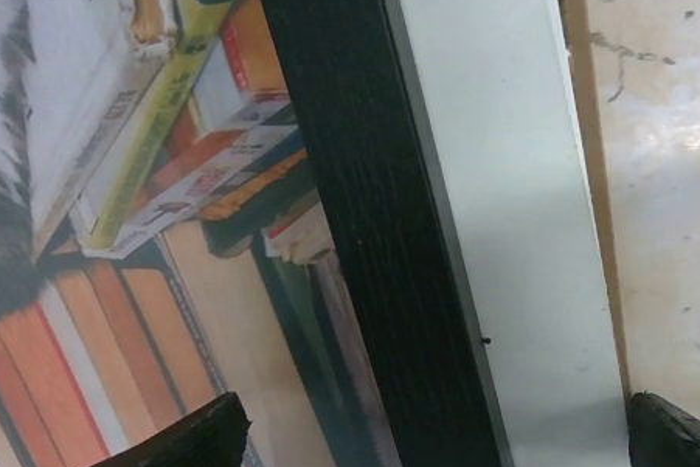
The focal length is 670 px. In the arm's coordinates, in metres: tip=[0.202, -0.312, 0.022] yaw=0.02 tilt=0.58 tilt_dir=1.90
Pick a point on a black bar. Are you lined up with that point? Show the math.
Black bar: pixel (332, 22)
Where the gripper would land: (438, 412)
Gap right in the picture ≈ -0.020 m
Gap up in the picture ≈ 0.079 m
Picture right, in the arm's axes = (cos(yaw), sin(yaw)) = (cos(0.02), sin(0.02)) = (1.000, 0.020)
Picture up, in the arm's axes = (-sin(yaw), cos(yaw)) = (-0.020, 1.000)
Move = gap right × picture right + gap up × picture up = -0.020 × (1.000, 0.020) + 0.079 × (-0.020, 1.000) = (-0.022, 0.079) m
New position = tip + move = (0.202, -0.312) + (-0.022, 0.079) = (0.180, -0.233) m
Length of the move = √((-0.022)² + 0.079²) = 0.082 m
Lined up (within 0.02 m)? 0.082 ≥ 0.02, so no
